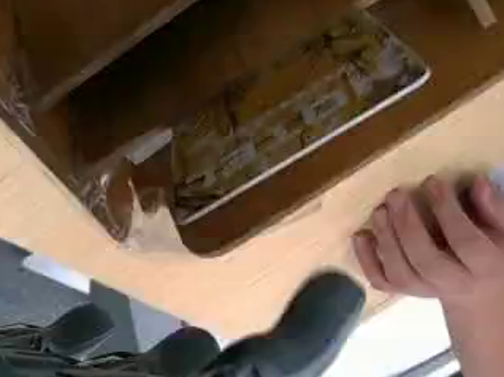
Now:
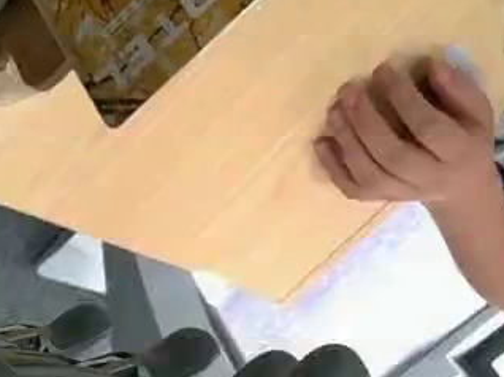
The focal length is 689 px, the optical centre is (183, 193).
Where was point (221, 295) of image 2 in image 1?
hidden
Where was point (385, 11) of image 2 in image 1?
[448, 133]
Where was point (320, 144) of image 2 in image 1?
[359, 236]
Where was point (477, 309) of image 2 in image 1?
[437, 354]
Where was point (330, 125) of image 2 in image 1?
[372, 222]
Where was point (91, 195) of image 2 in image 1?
[142, 264]
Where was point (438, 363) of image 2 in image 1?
out of view
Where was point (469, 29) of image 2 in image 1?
out of view
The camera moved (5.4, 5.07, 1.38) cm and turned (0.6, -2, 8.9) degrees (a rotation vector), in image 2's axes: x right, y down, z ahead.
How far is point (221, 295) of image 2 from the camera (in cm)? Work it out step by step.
In image 1: hidden, so can't triangulate
Depth by eye: about 211.9 cm
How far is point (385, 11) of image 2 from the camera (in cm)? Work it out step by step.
In image 1: (448, 133)
Lens distortion: small
Corrected for the turn = (448, 133) rotated by (-0.6, 2, -8.9) degrees = (463, 97)
Parallax in y = 97 - 11 = 86 px
Pixels from centre = 97 - 193 = -96 px
Depth = (focal length * move down - pixels from centre * move ahead) / parallax = (689 * 5.07 - (-96) * 1.38) / 86 = (3493.23 - (-132.48)) / 86 = 3625.71 / 86 = 42.2 cm
